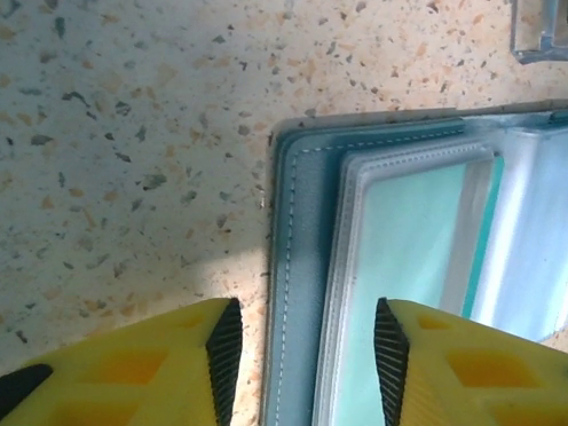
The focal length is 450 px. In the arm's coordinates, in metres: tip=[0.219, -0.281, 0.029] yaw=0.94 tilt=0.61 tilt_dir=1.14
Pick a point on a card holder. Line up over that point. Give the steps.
Card holder: at (302, 261)
Going straight down, the gripper lands at: (272, 284)
Offset right in the image ≈ 0.007 m
Offset up in the image ≈ 0.005 m
Image right, in the arm's axes = (cos(yaw), sin(yaw)) = (cos(0.94), sin(0.94)) = (0.590, 0.808)
Image up, in the arm's axes = (-sin(yaw), cos(yaw)) = (-0.808, 0.590)
Move = offset right × image right + offset up × image up = 0.007 × (0.590, 0.808) + 0.005 × (-0.808, 0.590) = (0.000, 0.009) m
Goal = tip + move = (0.219, -0.281) + (0.000, 0.009) = (0.219, -0.272) m
Length of the move = √(0.000² + 0.009²) = 0.009 m
Lined up before the move (within 0.02 m)? 0.009 < 0.02, so yes
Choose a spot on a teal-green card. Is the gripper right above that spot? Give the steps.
Teal-green card: at (416, 250)
Going straight down, the gripper lands at: (272, 284)
Offset right in the image ≈ 0.039 m
Offset up in the image ≈ 0.001 m
Image right, in the arm's axes = (cos(yaw), sin(yaw)) = (cos(0.94), sin(0.94)) = (0.590, 0.808)
Image up, in the arm's axes = (-sin(yaw), cos(yaw)) = (-0.808, 0.590)
Move = offset right × image right + offset up × image up = 0.039 × (0.590, 0.808) + 0.001 × (-0.808, 0.590) = (0.022, 0.032) m
Goal = tip + move = (0.219, -0.281) + (0.022, 0.032) = (0.241, -0.249) m
Length of the move = √(0.022² + 0.032²) = 0.039 m
Lined up (within 0.02 m)? 0.039 ≥ 0.02, so no
